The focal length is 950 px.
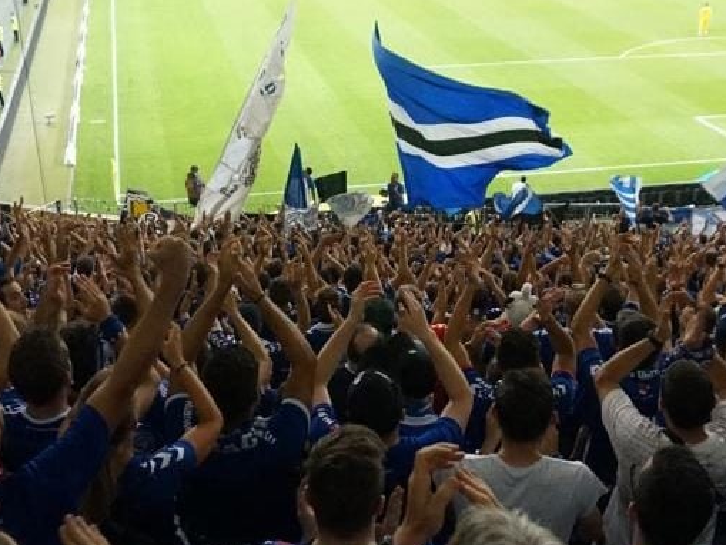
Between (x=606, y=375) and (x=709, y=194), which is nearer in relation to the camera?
(x=606, y=375)

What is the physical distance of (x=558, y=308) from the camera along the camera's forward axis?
7446mm

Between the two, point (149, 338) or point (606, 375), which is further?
point (606, 375)

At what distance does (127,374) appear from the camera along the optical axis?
2988mm

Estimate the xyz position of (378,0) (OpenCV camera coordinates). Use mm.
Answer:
(656, -11421, 39874)

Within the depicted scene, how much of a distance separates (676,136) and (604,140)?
6.73ft

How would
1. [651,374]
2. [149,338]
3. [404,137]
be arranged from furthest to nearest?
[404,137], [651,374], [149,338]

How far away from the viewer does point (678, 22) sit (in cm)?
3672

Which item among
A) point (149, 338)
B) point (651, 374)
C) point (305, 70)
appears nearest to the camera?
point (149, 338)

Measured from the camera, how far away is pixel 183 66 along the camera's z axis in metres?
31.2

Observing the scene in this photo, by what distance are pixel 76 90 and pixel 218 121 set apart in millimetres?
4547

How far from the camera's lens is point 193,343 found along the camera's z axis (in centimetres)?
428

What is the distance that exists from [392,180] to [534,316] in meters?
14.7

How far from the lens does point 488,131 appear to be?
13.5m

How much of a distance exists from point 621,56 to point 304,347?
30460 mm

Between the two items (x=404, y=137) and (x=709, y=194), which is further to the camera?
(x=709, y=194)

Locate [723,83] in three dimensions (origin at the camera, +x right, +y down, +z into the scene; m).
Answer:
(11.28, -5.91, 29.88)

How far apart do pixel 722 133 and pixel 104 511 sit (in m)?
25.2

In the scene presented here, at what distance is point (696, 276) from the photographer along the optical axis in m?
10.7

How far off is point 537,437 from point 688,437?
2.51 ft

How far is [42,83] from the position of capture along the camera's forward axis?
97.8ft

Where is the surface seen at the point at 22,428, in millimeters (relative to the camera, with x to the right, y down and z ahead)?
(-1426, 653, 3949)

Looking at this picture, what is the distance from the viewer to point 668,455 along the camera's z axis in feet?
9.85
